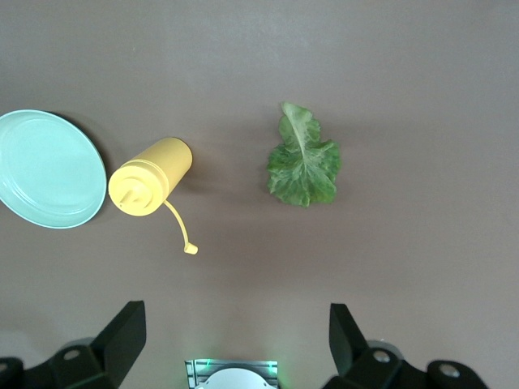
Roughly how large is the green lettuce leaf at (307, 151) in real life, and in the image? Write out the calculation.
Physical span ≈ 13.9 cm
Edges: (296, 204), (314, 119)
Span in pixels = sqrt((314 - 296)^2 + (204 - 119)^2) = 87 px
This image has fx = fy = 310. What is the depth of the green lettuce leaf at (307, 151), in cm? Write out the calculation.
Depth = focal length * physical span / span in pixels = 310 * 13.9 / 87 = 49.5 cm
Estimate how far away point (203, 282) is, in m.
0.596
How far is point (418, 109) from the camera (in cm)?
46.6
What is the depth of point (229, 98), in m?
0.471
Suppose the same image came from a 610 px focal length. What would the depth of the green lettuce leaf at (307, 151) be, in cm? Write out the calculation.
Depth = focal length * physical span / span in pixels = 610 * 13.9 / 87 = 97.5 cm
